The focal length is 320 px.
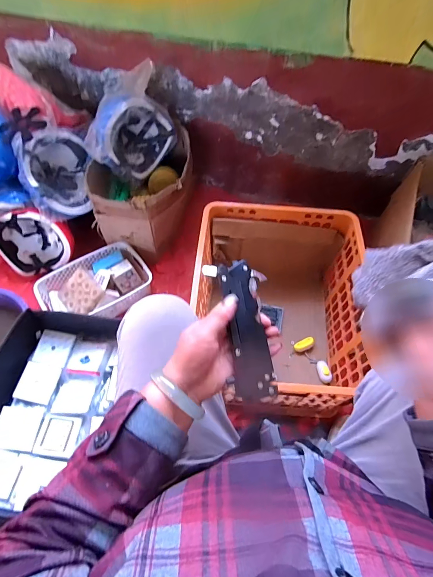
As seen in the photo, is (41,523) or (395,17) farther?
(395,17)

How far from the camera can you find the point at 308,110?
93.7cm

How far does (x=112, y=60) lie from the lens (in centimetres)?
94.5

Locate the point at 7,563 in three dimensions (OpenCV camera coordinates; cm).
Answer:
(-15.5, 20.5, 24.0)

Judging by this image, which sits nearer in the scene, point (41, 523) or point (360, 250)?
point (41, 523)

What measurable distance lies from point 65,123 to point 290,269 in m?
0.76

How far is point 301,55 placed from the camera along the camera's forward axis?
2.673 feet

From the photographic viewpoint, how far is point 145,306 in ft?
1.58

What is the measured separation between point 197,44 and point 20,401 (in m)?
1.01

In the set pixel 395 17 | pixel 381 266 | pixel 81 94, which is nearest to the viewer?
pixel 381 266

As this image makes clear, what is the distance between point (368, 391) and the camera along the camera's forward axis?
522 mm

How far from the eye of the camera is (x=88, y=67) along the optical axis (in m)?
0.98

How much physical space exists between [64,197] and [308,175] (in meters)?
0.81

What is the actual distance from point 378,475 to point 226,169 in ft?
3.40

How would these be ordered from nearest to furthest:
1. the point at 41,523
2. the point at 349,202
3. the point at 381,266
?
the point at 41,523, the point at 381,266, the point at 349,202

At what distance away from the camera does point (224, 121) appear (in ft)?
3.33

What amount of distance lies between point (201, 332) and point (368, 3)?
33.92 inches

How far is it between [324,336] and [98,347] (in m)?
0.63

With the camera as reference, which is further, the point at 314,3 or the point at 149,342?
the point at 314,3

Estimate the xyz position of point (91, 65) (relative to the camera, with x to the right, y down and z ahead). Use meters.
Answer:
(-0.372, -0.665, 0.970)

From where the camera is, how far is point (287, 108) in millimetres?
944

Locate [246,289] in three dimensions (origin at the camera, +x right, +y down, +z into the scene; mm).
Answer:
(37, 2, 396)

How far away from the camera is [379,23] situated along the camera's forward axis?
736mm
